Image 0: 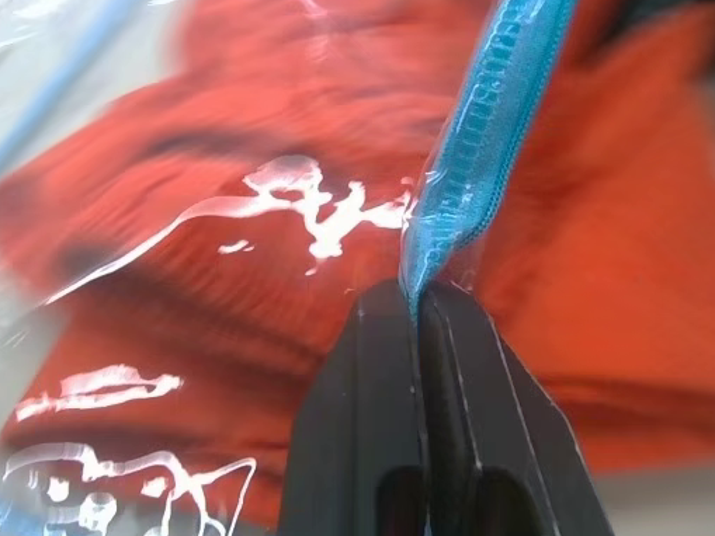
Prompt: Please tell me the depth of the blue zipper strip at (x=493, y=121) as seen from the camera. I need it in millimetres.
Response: 93 mm

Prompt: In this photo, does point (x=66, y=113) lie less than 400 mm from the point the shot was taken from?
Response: Yes

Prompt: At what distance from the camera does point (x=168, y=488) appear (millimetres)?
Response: 97 mm

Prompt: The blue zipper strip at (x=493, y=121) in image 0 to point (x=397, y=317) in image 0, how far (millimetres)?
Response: 41 mm

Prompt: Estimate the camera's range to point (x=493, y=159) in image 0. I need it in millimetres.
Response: 93 mm

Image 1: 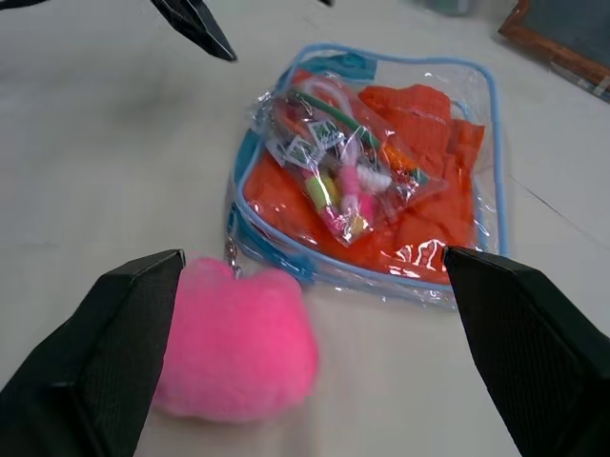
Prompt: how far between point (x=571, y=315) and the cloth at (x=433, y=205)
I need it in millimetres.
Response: 213 mm

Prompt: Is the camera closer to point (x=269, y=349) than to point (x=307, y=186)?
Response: Yes

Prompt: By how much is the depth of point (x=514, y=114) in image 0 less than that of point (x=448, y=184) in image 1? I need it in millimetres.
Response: 190 mm

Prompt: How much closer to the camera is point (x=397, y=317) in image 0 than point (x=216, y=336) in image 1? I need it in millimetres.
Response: 88 mm

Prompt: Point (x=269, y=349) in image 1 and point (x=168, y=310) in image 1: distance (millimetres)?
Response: 83 mm

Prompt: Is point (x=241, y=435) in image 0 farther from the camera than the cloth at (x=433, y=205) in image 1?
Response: No

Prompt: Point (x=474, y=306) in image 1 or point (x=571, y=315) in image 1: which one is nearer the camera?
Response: Point (x=571, y=315) in image 1

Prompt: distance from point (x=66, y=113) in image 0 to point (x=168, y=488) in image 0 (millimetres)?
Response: 159 mm

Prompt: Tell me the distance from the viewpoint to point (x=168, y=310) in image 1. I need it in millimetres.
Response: 91 mm

